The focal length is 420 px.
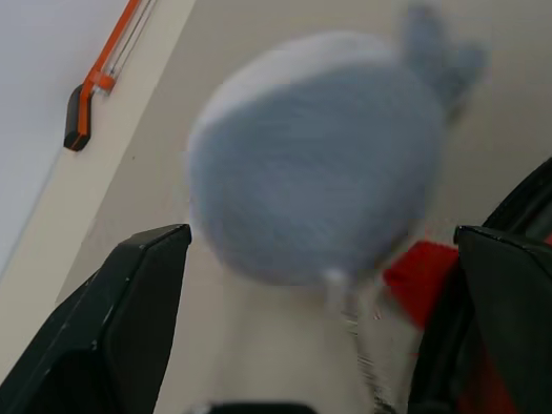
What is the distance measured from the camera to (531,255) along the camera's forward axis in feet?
0.243

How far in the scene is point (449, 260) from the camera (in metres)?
0.119

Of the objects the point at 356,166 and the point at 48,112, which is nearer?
the point at 356,166

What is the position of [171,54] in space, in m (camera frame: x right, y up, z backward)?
(-0.092, 0.136, -0.368)

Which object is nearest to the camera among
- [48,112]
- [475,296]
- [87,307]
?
[87,307]

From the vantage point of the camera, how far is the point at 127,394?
6.6 cm

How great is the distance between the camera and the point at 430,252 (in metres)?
0.123

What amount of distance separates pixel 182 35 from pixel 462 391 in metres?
0.354

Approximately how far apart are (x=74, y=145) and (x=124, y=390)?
0.447 metres

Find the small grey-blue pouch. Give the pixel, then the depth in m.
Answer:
[317,154], 0.101 m

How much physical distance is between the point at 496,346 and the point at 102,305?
0.076 meters

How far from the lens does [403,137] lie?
104 mm

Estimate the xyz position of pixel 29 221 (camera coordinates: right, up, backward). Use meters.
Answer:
(-0.300, -0.017, -0.513)

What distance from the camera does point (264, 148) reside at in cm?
10.2

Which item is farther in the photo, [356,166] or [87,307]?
[356,166]

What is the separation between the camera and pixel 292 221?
102 millimetres

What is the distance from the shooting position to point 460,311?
0.379 feet
